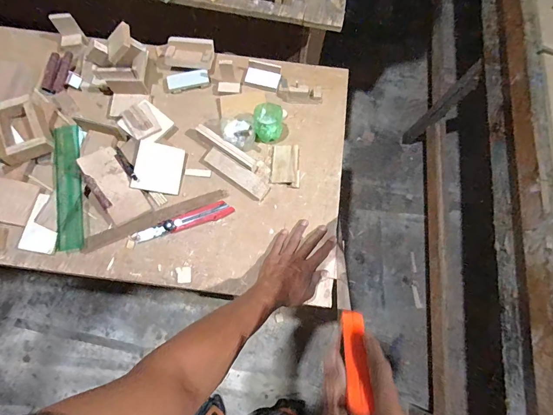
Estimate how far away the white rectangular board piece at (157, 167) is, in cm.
65.0
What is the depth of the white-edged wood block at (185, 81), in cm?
71.8
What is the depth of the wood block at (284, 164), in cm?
67.2
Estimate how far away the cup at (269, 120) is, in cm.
66.7
